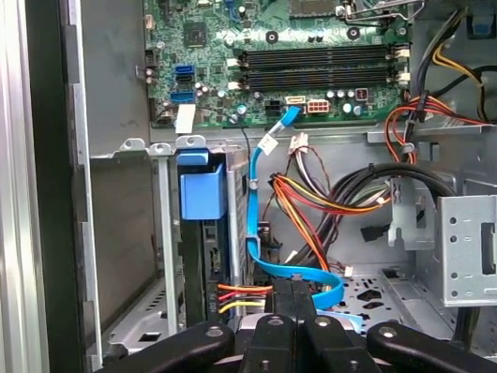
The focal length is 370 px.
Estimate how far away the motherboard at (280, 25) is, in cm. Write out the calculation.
Physical span ≈ 24.4 cm
Edges: (145, 25), (410, 25)
Apparent span = 410 - 145 = 265 px
Depth = focal length · physical span / apparent span = 370 · 24.4 / 265 = 34.1 cm
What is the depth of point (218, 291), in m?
0.21
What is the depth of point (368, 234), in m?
0.36
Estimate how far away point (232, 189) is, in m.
0.22
